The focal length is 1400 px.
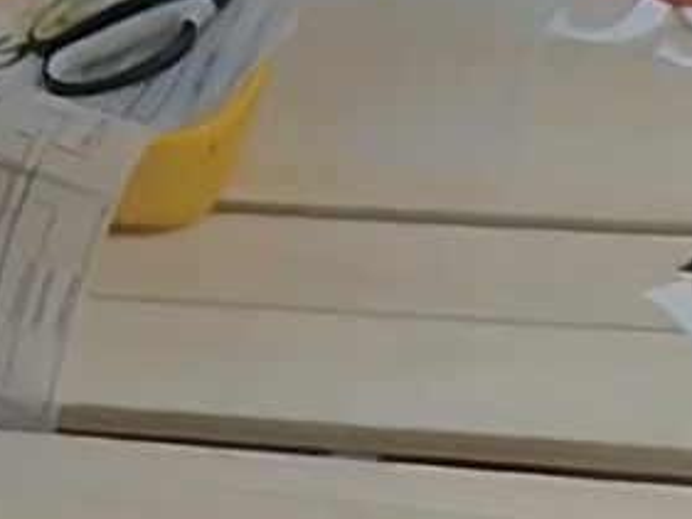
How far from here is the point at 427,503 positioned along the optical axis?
0.50m

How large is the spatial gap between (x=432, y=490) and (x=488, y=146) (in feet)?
0.72

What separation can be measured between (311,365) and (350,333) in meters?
0.02

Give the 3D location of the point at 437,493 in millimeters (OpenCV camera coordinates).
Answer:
(33, 85, 506)

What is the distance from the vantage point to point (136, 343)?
0.55 metres

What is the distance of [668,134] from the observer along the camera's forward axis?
0.67m

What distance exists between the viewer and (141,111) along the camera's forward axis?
0.63m

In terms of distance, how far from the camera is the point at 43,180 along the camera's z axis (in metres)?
0.56

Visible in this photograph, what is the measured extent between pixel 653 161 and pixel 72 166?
271 millimetres

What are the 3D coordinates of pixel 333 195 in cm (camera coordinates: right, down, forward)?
(-0.6, -2.9, 63.3)

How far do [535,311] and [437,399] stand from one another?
0.06 m

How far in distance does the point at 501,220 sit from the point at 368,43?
6.38 inches

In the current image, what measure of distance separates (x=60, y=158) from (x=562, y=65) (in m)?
0.29

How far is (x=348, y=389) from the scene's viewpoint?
54.9 cm

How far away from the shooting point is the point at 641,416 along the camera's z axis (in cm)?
54.3

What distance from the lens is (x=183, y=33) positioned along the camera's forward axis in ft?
2.12

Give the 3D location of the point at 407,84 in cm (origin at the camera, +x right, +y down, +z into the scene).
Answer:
(3.1, -8.9, 71.8)

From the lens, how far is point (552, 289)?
1.937ft
